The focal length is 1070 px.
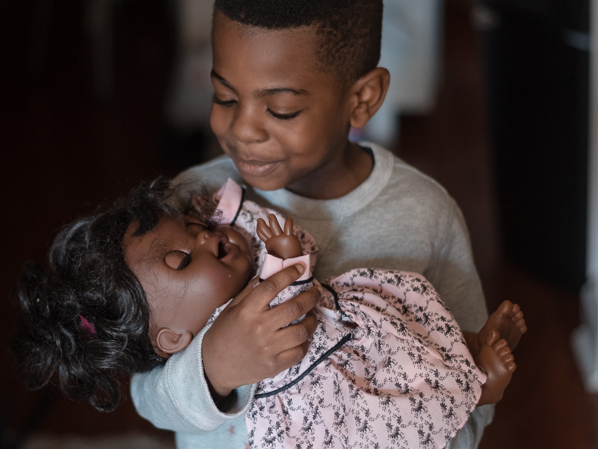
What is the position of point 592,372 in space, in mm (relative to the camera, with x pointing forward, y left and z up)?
(2327, -620, -313)

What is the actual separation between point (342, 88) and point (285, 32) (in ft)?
0.28

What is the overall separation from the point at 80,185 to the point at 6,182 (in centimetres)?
26

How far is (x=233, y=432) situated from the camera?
101 centimetres

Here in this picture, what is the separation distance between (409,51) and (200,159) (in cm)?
89

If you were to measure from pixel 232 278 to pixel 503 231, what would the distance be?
6.23ft

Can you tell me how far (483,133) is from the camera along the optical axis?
3.66 meters

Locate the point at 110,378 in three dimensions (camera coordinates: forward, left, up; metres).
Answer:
(0.99, 0.17, -0.14)

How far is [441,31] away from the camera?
4.24 meters

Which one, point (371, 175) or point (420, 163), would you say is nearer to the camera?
point (371, 175)

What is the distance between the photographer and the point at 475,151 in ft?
11.6

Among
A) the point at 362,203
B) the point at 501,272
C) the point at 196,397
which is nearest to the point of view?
the point at 196,397

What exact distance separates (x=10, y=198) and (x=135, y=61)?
4.37 ft

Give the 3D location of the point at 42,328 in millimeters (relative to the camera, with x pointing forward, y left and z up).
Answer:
(956, 231, -94)

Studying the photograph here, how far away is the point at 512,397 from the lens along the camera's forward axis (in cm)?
227

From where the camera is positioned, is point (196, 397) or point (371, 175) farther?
point (371, 175)

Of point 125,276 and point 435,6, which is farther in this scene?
point 435,6

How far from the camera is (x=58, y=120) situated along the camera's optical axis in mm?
3746

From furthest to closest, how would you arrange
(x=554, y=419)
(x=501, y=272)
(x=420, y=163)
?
1. (x=420, y=163)
2. (x=501, y=272)
3. (x=554, y=419)

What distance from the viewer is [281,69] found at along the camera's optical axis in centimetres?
93

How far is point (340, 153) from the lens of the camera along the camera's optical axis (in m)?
1.06

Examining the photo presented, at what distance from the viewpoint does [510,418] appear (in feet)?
7.25

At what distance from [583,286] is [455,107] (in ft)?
4.70
